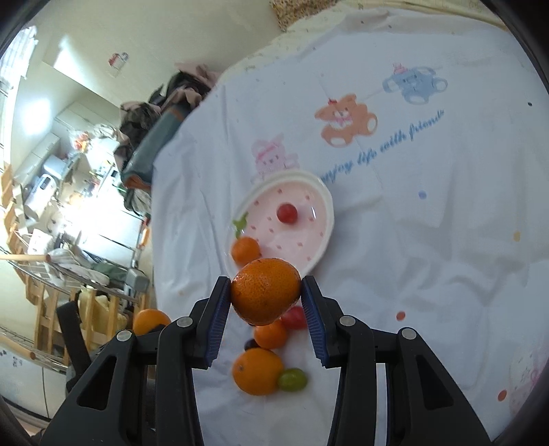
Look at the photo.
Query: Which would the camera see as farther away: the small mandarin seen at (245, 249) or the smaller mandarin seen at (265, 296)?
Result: The small mandarin.
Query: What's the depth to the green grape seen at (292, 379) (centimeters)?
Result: Maybe 18.9 cm.
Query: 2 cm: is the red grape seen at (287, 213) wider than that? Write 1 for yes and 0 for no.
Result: 1
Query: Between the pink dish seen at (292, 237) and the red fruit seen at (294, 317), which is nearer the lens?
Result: The red fruit, by the look of it.
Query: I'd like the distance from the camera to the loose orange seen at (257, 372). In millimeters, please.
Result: Its depth is about 198 mm.
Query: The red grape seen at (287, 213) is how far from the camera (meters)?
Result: About 0.309 m from the camera.
